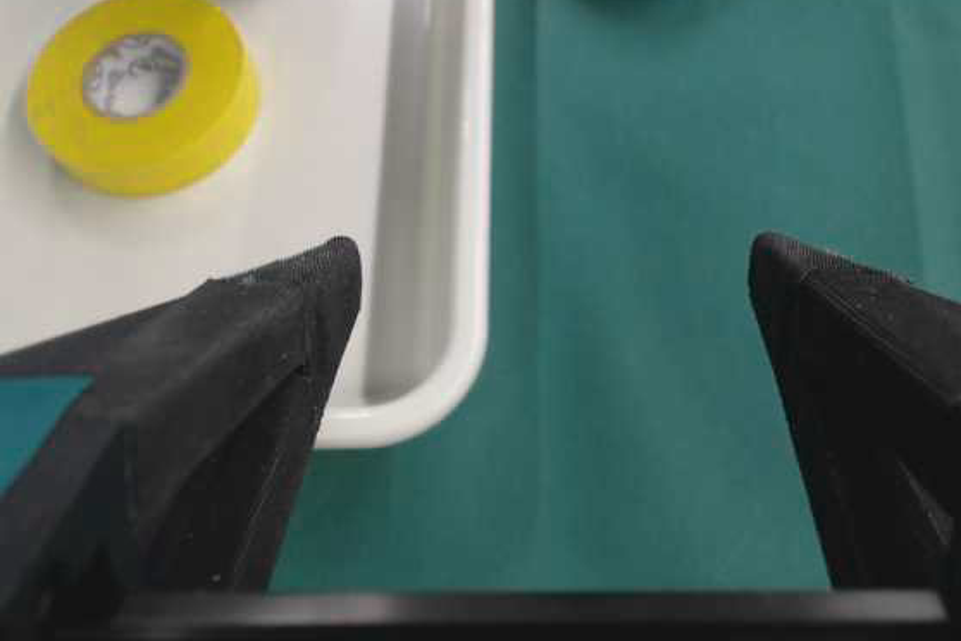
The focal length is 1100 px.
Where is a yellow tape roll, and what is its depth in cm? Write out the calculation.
Pixel: (143, 93)
Edges: (44, 143), (243, 44)
Size in the image = sqrt((243 - 44)**2 + (143 - 44)**2) = 222 px
Actual size ~ 7.3 cm
Depth = focal length * actual size / size in the image = 1100 * 7.3 / 222 = 36.2 cm
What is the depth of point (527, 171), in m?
0.373
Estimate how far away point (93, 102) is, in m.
0.370
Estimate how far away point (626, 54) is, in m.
0.395
